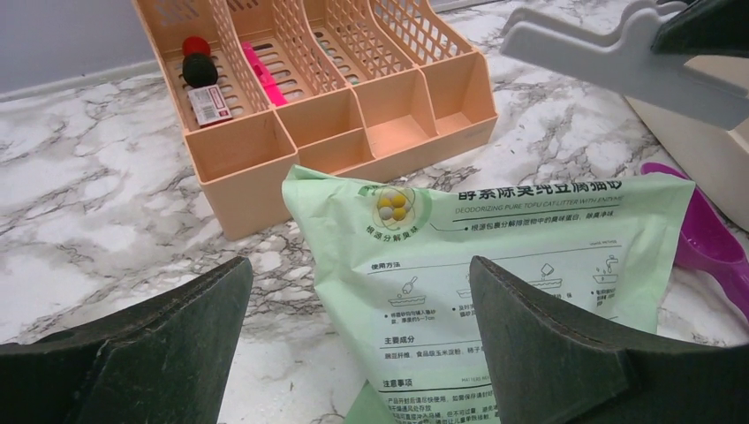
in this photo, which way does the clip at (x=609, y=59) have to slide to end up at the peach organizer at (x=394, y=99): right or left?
Left

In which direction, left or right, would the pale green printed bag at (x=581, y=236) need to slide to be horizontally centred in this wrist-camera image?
Left

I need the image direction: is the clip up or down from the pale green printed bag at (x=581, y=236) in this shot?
Up

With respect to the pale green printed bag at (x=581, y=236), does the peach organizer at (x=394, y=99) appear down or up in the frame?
Up

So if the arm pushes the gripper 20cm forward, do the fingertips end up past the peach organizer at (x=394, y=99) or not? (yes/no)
No

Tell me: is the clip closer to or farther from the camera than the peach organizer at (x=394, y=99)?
Closer

